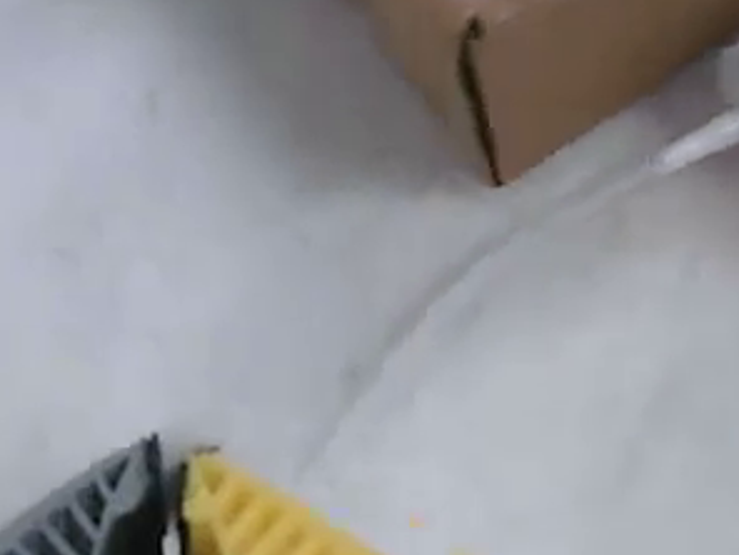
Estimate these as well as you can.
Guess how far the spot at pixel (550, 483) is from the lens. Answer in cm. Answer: 18.5 centimetres
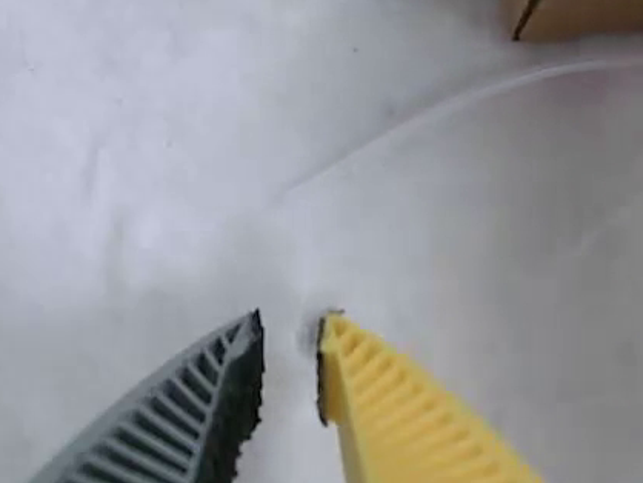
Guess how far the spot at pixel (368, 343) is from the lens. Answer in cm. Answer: 13.5 centimetres
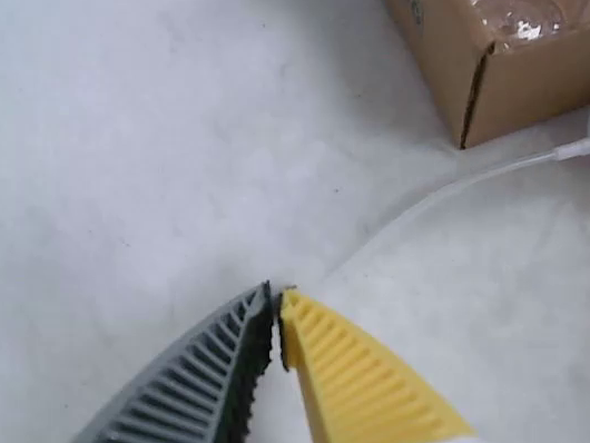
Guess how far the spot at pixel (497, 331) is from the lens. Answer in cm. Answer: 14.6 centimetres
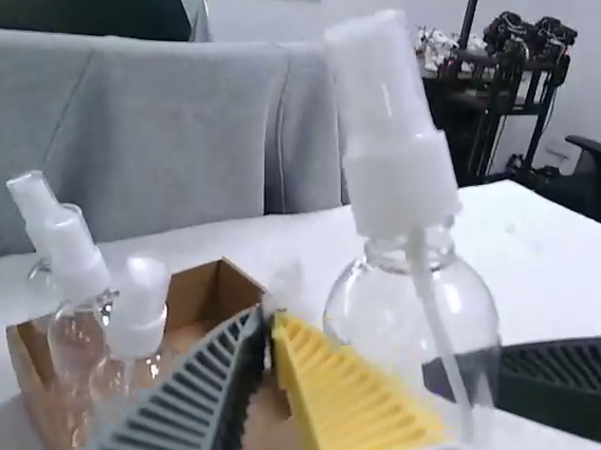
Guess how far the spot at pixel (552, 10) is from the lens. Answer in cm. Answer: 250.5 centimetres
